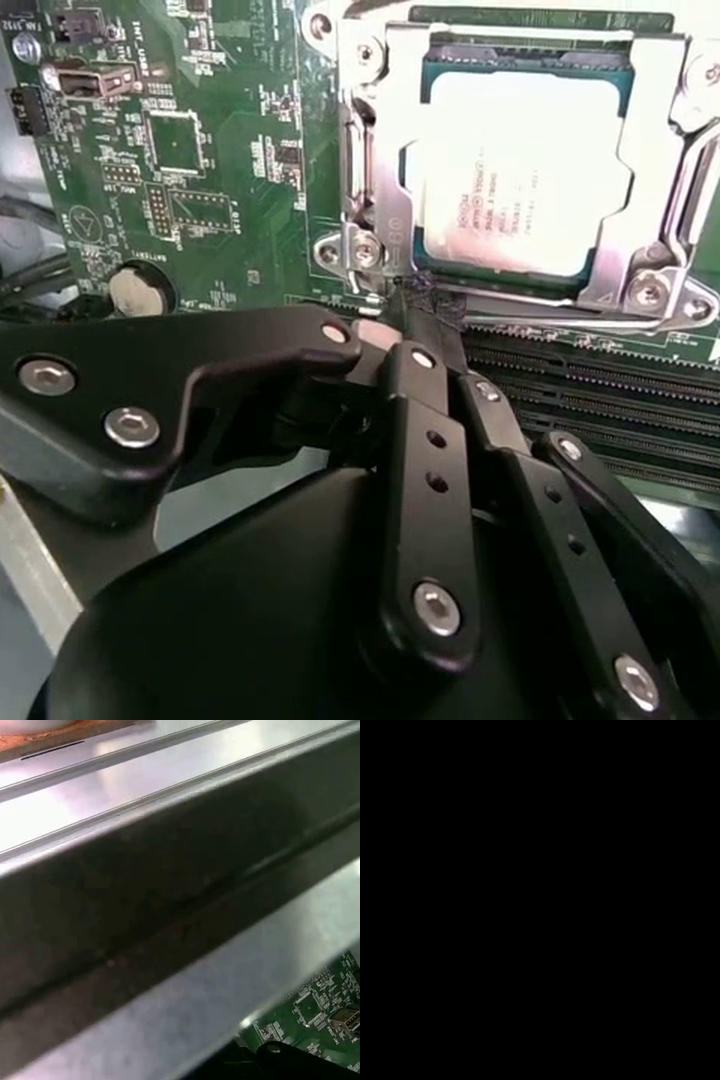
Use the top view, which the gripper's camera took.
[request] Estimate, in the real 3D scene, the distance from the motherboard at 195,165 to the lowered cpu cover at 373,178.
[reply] 5.5 cm
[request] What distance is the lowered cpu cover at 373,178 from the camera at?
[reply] 14.3 cm
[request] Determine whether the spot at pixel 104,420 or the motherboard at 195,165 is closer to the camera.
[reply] The spot at pixel 104,420
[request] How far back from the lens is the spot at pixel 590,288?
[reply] 13.9 cm
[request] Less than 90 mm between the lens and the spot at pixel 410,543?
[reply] Yes
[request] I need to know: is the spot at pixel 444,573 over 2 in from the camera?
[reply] Yes
